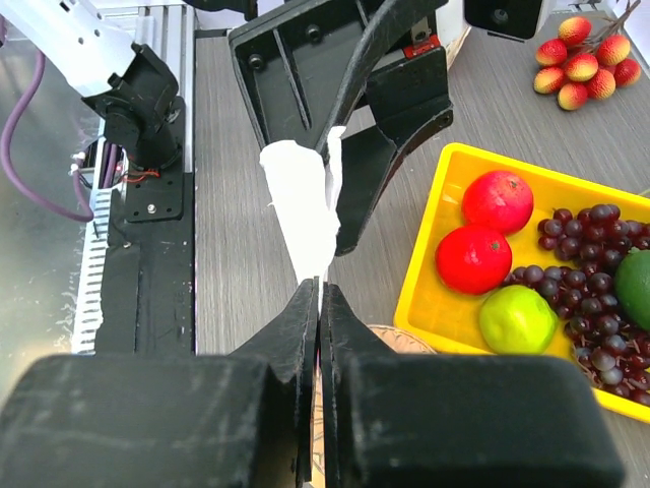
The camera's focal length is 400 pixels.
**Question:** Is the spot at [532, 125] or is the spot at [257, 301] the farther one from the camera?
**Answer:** the spot at [532, 125]

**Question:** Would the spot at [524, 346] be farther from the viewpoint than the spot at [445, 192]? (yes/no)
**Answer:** no

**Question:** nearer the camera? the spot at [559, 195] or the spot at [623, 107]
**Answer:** the spot at [559, 195]

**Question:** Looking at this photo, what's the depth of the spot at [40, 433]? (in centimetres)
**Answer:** 3cm

